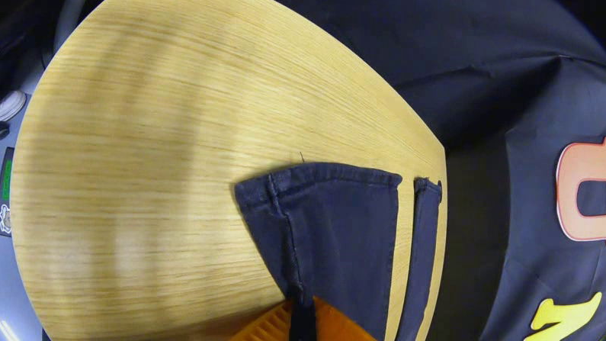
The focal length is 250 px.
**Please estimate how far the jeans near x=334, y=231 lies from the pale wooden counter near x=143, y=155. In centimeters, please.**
Just about 13.4 centimeters.

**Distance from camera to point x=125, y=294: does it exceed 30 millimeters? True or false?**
true

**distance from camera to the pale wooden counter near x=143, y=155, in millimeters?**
It's roughly 86 millimeters from the lens.

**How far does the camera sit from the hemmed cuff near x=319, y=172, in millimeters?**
Somewhere near 160 millimeters.

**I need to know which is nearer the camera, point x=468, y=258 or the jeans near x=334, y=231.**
Going with the jeans near x=334, y=231.

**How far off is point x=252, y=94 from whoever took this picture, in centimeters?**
Depth: 13.4 centimeters.

